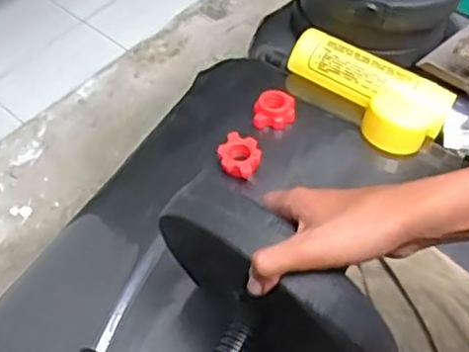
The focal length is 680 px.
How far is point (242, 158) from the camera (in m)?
0.663
